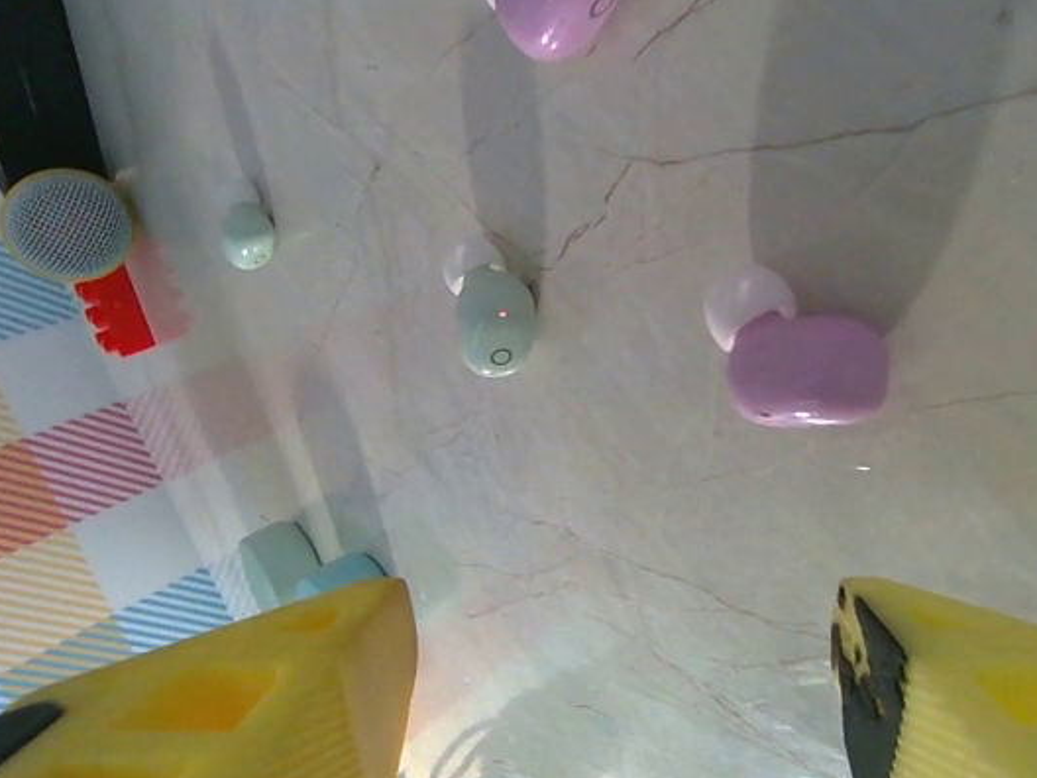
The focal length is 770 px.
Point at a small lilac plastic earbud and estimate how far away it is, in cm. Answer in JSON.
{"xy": [800, 368], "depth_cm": 9.4}
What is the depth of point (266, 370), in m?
0.309
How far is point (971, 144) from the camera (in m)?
0.082
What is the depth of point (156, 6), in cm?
24.7
